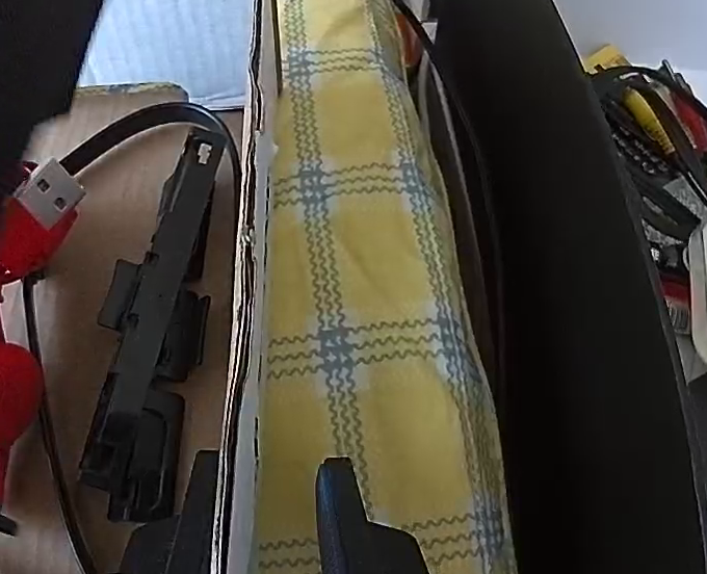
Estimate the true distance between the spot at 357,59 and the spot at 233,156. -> 56 millimetres
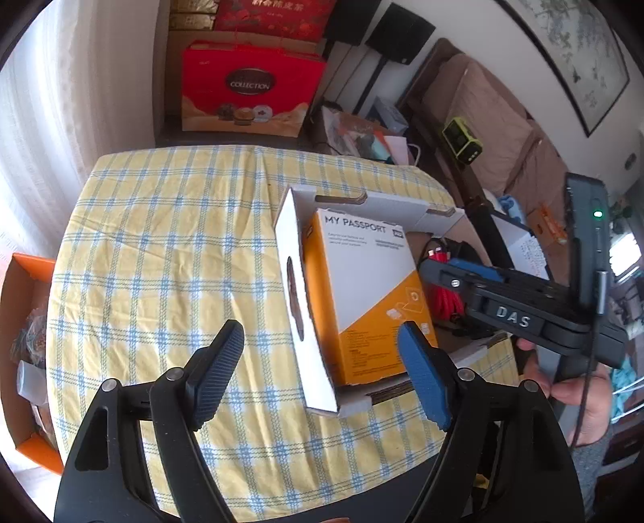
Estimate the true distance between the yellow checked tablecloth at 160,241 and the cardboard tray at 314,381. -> 186 millimetres
